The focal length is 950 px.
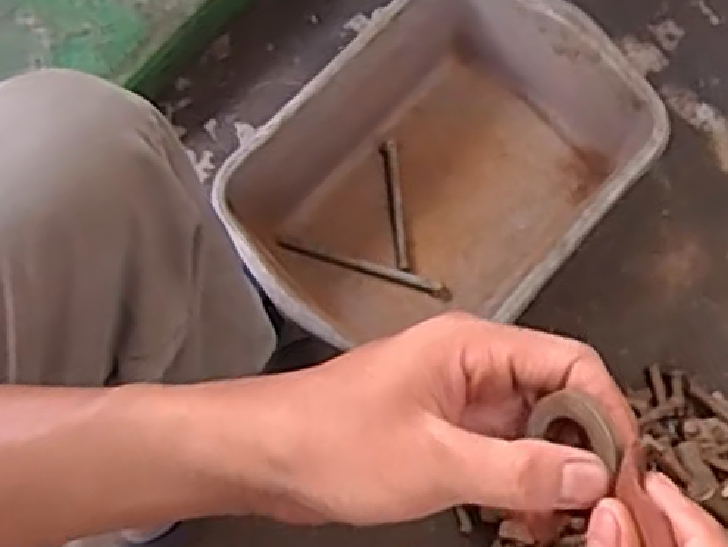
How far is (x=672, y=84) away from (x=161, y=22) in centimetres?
50.2

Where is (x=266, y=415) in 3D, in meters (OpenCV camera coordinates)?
(-0.032, 0.047, 0.317)

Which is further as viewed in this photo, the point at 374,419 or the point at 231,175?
the point at 231,175

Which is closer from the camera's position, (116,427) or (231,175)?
(116,427)

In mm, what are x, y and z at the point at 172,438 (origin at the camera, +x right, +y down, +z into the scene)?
(-64, 55, 323)

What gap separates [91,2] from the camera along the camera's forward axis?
2.948ft

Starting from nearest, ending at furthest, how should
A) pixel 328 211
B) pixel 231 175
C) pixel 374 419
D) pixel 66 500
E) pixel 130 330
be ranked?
pixel 374 419
pixel 66 500
pixel 130 330
pixel 231 175
pixel 328 211

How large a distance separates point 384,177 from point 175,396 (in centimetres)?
58.7

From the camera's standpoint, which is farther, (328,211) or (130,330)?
(328,211)

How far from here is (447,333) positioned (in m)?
0.31

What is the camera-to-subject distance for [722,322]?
2.741 feet

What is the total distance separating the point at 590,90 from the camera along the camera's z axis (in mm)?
835

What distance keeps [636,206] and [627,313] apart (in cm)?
10.2

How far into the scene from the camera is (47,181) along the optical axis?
39.0cm

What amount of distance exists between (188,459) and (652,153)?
55.2 centimetres

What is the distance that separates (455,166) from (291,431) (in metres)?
0.63

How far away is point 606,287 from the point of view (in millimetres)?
847

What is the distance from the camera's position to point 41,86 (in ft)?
1.36

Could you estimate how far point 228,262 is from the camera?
613mm

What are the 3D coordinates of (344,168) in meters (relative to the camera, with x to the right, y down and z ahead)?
(-0.018, -0.101, 0.904)

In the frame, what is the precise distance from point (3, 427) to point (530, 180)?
0.65 m

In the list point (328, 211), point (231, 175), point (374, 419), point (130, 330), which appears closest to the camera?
point (374, 419)

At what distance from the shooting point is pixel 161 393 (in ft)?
1.11
